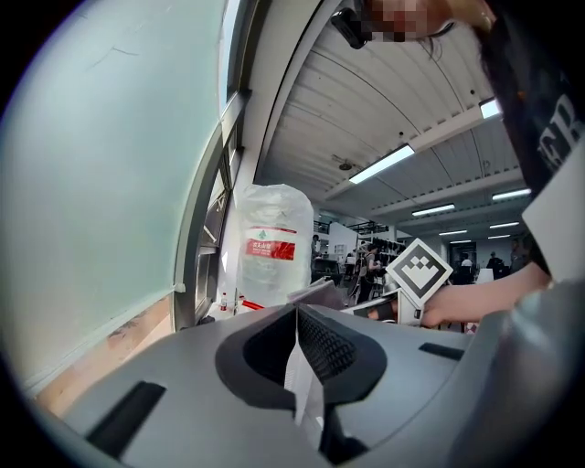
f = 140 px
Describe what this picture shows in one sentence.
A wide-angle view over a gripper's dark jaws shows a large clear plastic package by a window, a person reaching in from the right with a device bearing a black-and-white square marker, and a busy indoor workspace behind.
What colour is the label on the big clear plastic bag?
The label is mostly red with white markings.
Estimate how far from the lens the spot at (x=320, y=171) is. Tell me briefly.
2.76 m, roughly.
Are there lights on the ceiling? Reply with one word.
Yes
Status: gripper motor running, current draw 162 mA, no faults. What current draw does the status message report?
162 mA
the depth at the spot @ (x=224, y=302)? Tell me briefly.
About 1.30 m from the camera.
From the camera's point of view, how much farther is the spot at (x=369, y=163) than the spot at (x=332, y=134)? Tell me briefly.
by 0.44 m
